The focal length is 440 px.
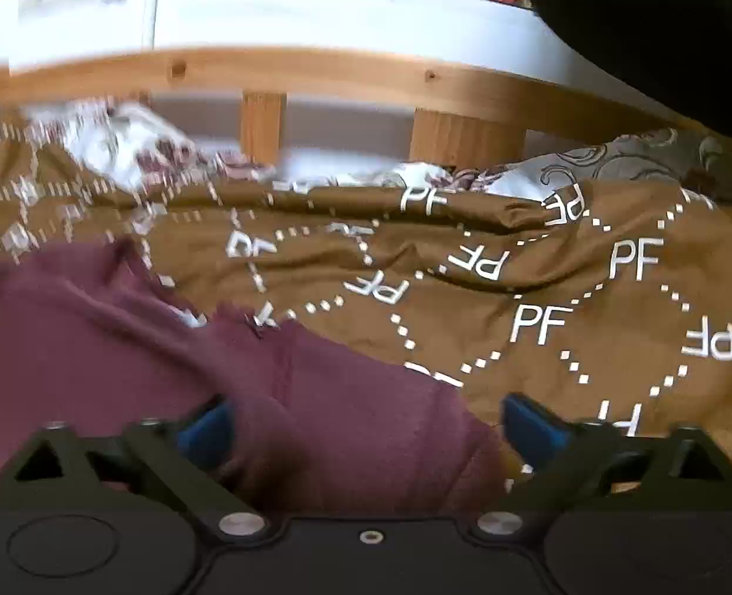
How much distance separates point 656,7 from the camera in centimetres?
15.4

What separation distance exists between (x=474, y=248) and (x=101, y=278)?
255mm

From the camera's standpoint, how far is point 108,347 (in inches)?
9.26

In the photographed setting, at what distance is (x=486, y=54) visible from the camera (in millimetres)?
435

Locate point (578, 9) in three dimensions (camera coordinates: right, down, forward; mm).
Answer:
(119, -162, 189)

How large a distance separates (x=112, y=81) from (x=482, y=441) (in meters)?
0.56

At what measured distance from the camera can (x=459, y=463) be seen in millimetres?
175

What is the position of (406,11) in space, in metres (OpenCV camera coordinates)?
(0.044, -0.325, 0.425)

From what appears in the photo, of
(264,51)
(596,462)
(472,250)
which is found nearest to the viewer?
(596,462)

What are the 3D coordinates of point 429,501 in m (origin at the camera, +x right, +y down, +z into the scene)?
(0.025, 0.083, 0.165)

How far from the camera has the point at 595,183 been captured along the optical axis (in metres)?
0.24

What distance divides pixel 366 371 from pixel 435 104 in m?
0.31

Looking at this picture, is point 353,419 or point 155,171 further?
point 155,171

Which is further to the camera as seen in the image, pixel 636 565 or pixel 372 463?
pixel 372 463

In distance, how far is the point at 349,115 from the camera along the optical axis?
17.74 inches

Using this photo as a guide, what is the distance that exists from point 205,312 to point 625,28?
0.982 ft

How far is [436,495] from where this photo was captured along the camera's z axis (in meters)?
0.17

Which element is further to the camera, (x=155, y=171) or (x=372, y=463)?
(x=155, y=171)

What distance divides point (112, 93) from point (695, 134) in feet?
2.09

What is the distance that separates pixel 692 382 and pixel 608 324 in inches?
2.29

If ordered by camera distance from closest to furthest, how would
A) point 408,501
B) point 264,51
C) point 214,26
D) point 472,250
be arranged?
point 408,501 < point 472,250 < point 264,51 < point 214,26

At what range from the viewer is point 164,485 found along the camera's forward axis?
0.07 metres

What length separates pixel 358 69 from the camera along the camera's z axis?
410mm
